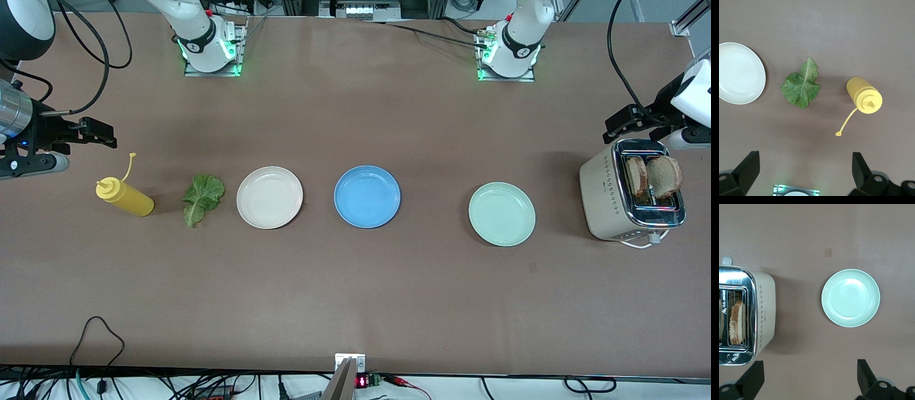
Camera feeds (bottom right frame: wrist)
Question: Camera-to-cream toaster at (762, 309) range?
Answer: 425 mm

Question: If you measured straight from the cream toaster at (762, 309) to the mint-green plate at (850, 298) with a ruler, what would you get?
Answer: 291 mm

Question: Is the mint-green plate at (850, 298) nearer than 240 mm to the camera or not? True or false?
Answer: false

Question: Could you estimate how far the spot at (895, 213) is from the camera?
Answer: 526 mm

Question: how far away is the spot at (819, 341) from the camera in this shot
Answer: 573 mm

Question: Please tell me the depth of the spot at (899, 367) as seen from the camera.
Answer: 577 mm

Question: Would you say the spot at (797, 211) sits under 800 mm away from the camera? True or false?
Answer: true

Question: What's the z-distance of the spot at (873, 368) from the camera?
Answer: 579 mm

